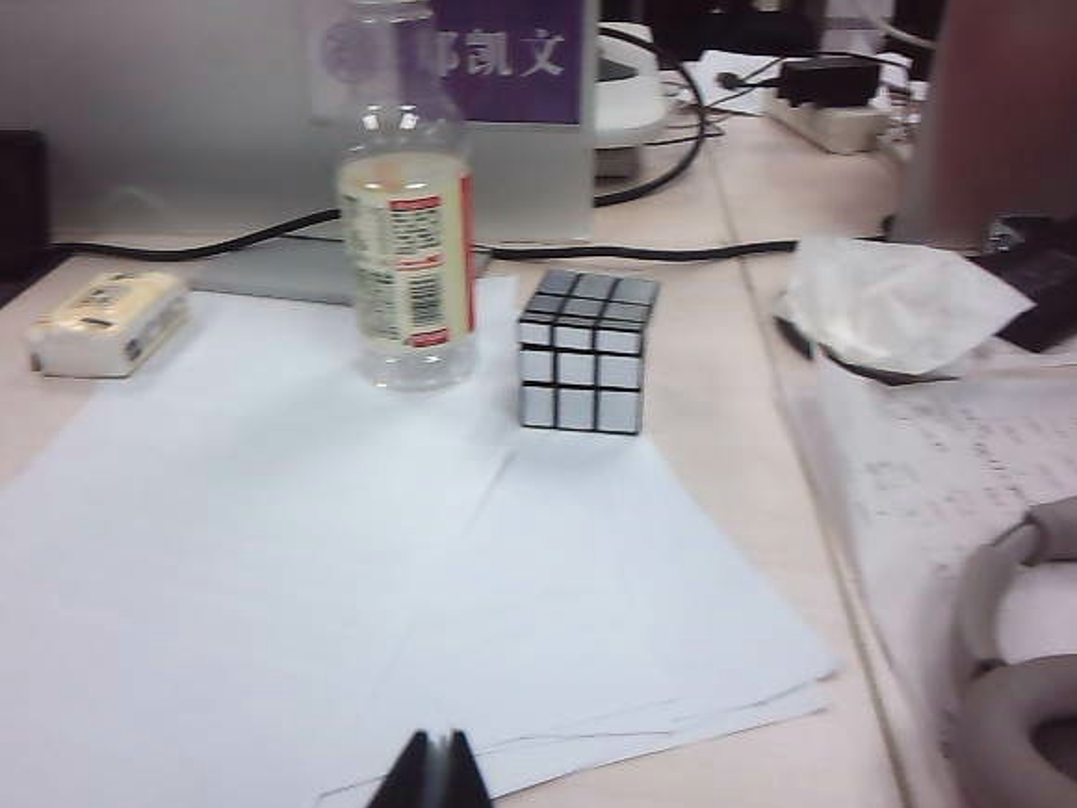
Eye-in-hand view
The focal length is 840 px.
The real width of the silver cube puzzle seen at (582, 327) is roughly 0.056m.
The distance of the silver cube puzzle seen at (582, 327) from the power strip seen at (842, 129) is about 0.512m.
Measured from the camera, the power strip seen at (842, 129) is 0.761m away.
